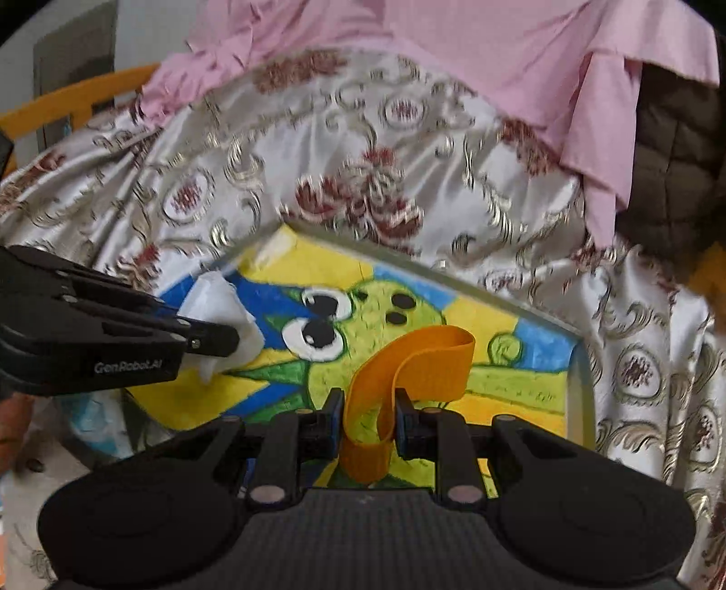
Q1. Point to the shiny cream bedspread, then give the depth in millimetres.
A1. <318, 150>, 364mm

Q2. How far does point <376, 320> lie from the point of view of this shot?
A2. 306mm

